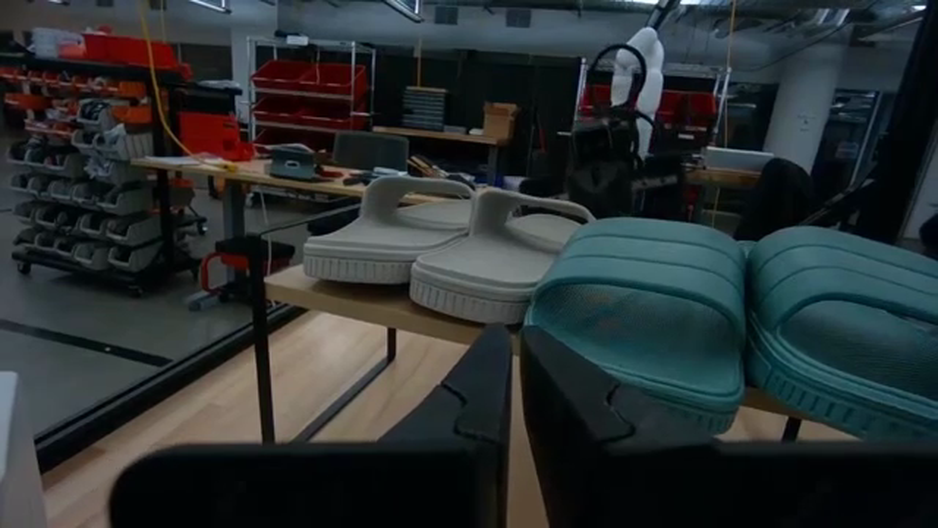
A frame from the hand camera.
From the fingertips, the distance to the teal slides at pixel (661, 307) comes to 135 mm.
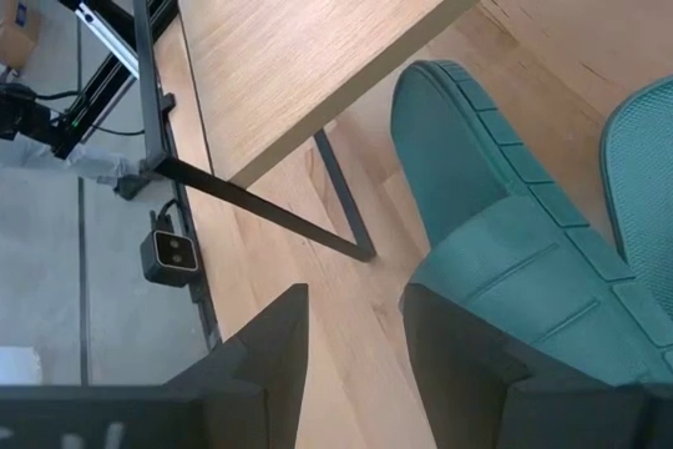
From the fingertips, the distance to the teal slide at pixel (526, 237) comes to 78 mm.
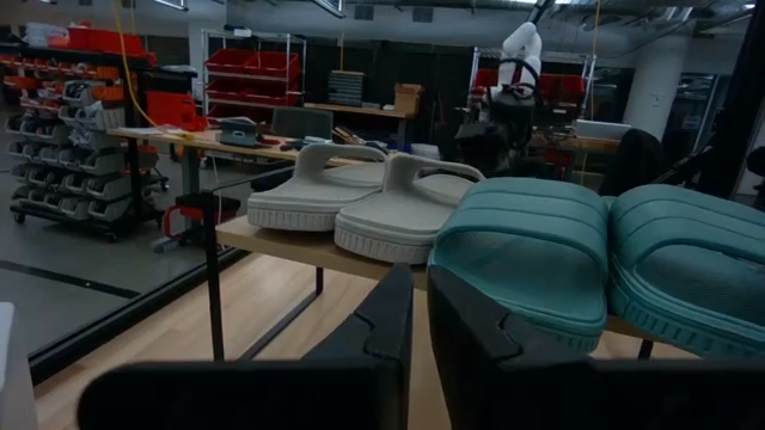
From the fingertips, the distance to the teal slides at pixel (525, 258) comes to 133 mm.
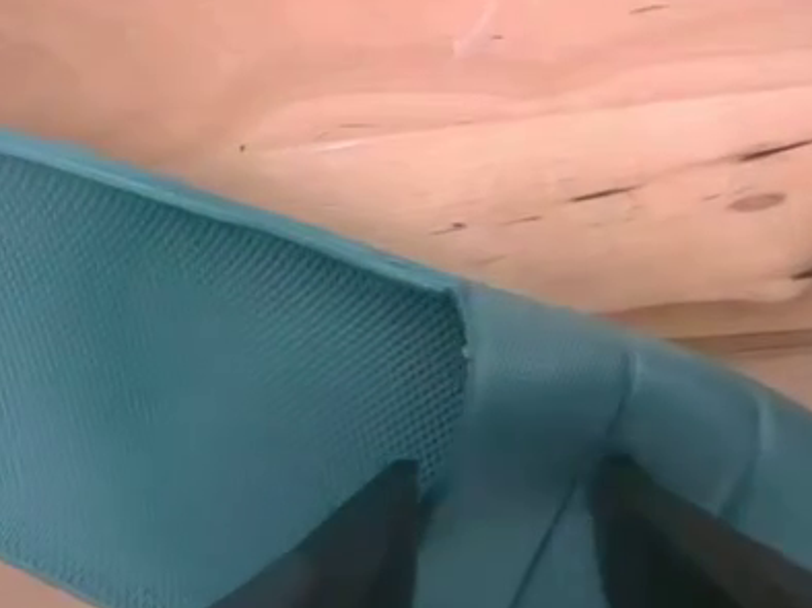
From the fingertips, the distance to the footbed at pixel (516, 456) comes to 4 mm.
